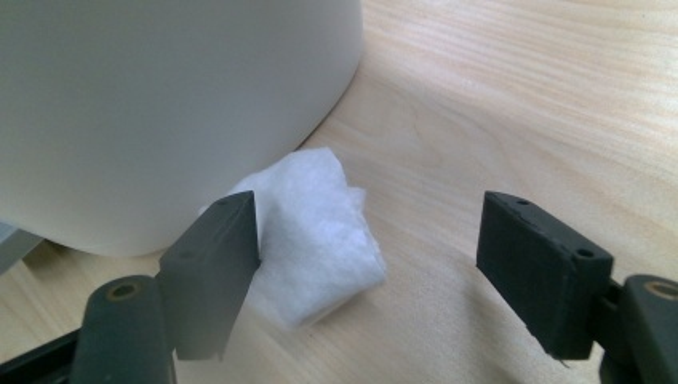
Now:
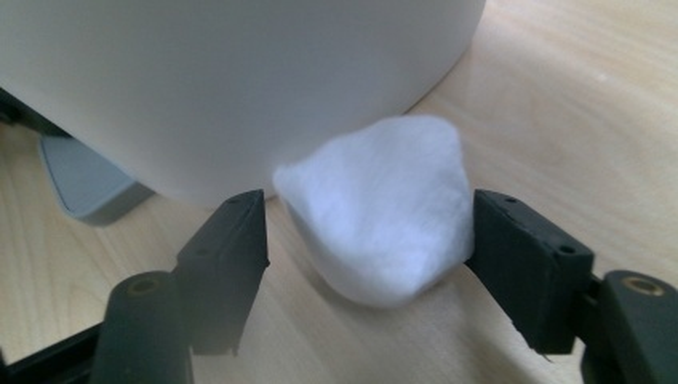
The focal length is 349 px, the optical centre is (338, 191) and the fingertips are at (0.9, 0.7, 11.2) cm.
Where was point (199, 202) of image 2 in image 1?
[126, 250]
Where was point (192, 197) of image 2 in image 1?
[118, 247]
